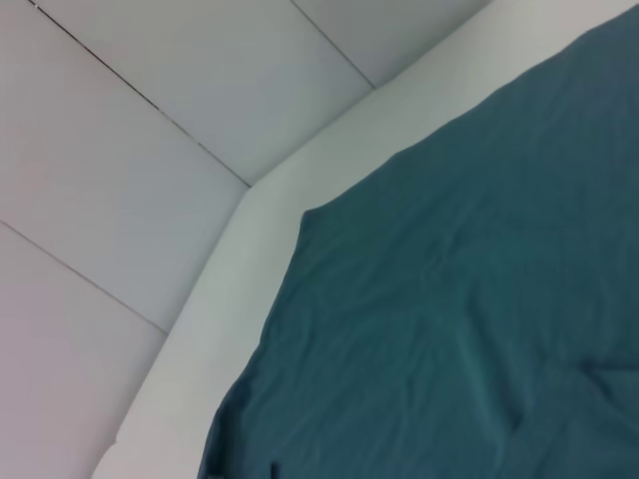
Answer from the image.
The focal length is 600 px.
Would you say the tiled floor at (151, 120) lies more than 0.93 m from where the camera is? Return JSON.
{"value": true}
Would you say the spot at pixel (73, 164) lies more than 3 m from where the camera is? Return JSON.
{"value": false}
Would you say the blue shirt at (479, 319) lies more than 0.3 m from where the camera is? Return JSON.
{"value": true}
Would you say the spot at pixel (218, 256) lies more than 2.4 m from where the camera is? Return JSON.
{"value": false}
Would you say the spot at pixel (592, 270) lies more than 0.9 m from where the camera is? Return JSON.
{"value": false}
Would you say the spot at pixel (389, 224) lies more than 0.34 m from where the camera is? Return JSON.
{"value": true}
